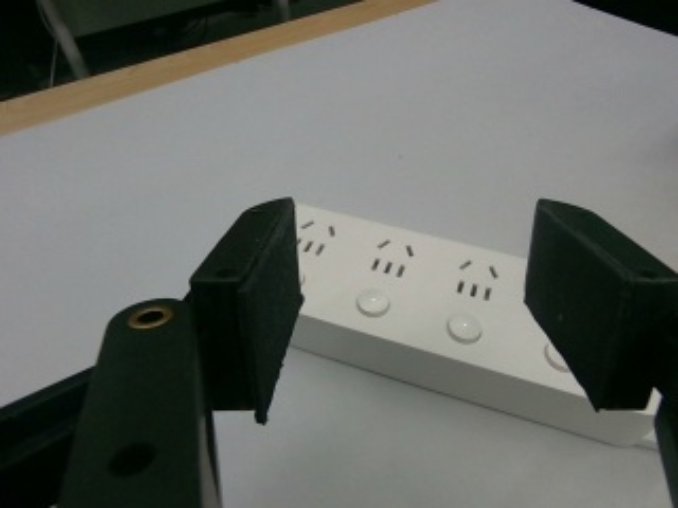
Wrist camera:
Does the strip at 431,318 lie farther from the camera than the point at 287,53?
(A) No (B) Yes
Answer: A
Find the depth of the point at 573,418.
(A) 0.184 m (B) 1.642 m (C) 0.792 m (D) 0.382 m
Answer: A
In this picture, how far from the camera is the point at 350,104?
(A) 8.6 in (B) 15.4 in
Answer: B
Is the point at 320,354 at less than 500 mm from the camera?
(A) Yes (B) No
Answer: A
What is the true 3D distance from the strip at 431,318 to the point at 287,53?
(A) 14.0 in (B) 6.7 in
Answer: A
